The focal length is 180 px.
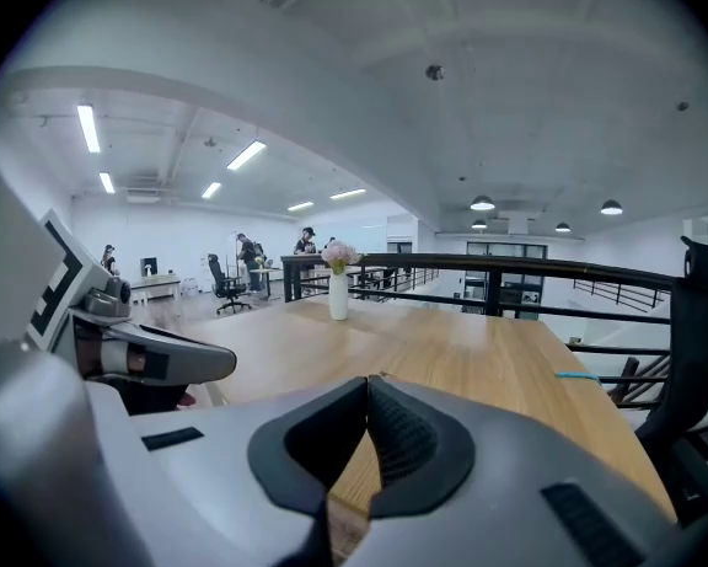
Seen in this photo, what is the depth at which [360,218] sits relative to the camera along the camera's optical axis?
215.90 inches

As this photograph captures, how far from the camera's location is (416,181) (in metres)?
3.527

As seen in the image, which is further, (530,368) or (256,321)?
(256,321)

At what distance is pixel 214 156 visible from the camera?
3110 millimetres

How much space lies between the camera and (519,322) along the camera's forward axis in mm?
553

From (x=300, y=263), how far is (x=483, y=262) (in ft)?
4.061

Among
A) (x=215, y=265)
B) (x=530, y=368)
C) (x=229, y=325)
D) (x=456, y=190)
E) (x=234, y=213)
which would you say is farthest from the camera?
(x=234, y=213)

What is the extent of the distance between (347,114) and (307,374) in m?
2.618

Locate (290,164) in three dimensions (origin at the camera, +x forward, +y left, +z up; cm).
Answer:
(389.1, 153.2, 281.6)

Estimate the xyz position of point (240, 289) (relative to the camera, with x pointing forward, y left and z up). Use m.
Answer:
(3.444, 2.280, -0.118)

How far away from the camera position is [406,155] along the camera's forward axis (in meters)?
2.957

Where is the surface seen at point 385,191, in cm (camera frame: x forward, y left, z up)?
(298.8, -52.5, 160.0)

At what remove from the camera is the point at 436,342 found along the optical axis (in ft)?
1.577

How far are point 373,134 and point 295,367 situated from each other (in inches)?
115.45

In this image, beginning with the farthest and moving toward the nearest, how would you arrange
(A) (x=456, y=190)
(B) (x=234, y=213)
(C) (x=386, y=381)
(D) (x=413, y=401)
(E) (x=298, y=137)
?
(B) (x=234, y=213) → (A) (x=456, y=190) → (E) (x=298, y=137) → (C) (x=386, y=381) → (D) (x=413, y=401)

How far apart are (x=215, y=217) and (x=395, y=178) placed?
209.77 inches

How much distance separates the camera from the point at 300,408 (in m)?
0.069

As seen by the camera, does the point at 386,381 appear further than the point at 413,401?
Yes

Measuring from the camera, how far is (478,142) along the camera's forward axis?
99.38 inches

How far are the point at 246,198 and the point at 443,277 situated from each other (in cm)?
725.1

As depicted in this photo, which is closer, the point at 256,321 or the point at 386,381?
the point at 386,381

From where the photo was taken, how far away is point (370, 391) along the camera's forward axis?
9.7cm

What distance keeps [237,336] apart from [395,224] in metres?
5.284
